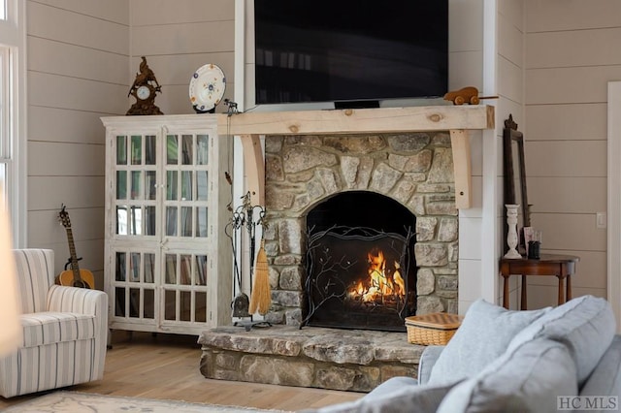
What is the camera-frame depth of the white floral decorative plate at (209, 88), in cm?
631.6
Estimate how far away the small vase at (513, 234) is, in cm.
544.1
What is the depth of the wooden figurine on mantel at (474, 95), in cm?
519.1
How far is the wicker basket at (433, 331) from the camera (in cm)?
508.6
